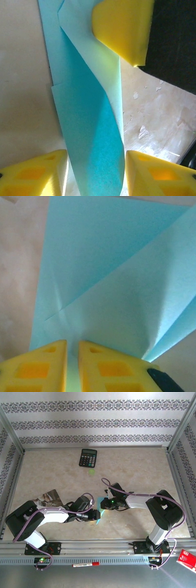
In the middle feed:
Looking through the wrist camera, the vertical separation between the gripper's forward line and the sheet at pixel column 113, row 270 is 4.2 centimeters up.
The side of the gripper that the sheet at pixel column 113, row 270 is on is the right.
